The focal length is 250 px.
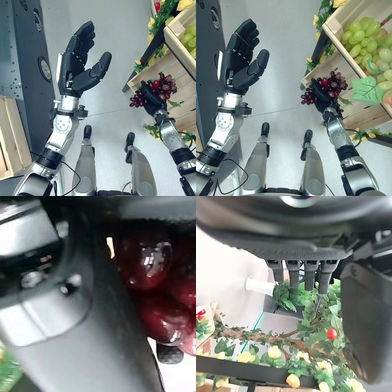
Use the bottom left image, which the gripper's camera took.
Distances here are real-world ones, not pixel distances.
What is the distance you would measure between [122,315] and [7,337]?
0.031 m

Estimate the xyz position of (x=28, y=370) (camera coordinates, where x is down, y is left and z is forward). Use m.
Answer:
(0.021, 0.019, 0.073)

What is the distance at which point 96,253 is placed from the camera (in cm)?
6.5

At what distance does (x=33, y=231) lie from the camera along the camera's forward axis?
60 millimetres

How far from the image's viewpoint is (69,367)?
7.0 centimetres

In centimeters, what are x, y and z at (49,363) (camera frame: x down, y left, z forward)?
(1.9, 1.3, 6.9)

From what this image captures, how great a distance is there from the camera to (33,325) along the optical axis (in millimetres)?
60

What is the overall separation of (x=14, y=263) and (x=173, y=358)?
0.298 feet

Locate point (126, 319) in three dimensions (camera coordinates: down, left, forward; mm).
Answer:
(8, -9, 75)

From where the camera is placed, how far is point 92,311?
6.3 centimetres

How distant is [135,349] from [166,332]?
1.9 cm

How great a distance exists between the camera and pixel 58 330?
2.43 inches

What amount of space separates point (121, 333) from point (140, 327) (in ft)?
0.043

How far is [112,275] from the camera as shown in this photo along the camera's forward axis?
0.071 meters

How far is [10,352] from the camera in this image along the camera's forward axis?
7.0 cm

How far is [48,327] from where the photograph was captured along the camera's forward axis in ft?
0.200
